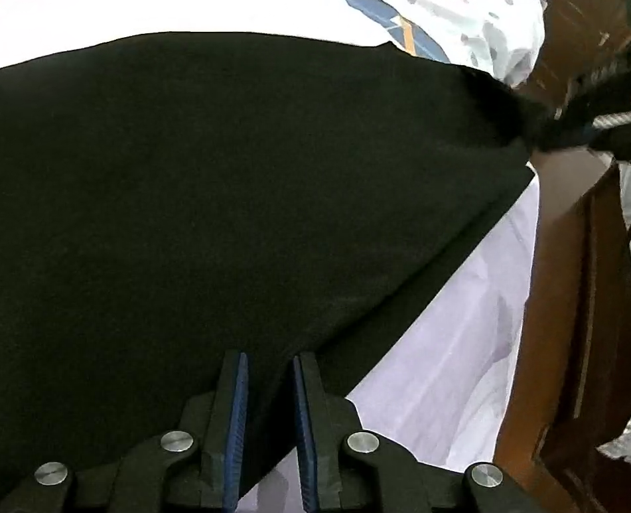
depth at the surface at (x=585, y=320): 113.6 cm
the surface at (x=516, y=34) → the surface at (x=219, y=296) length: 95.6 cm
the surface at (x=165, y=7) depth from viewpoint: 26.5 cm
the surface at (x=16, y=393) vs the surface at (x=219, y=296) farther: the surface at (x=219, y=296)
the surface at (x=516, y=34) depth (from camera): 75.8 cm
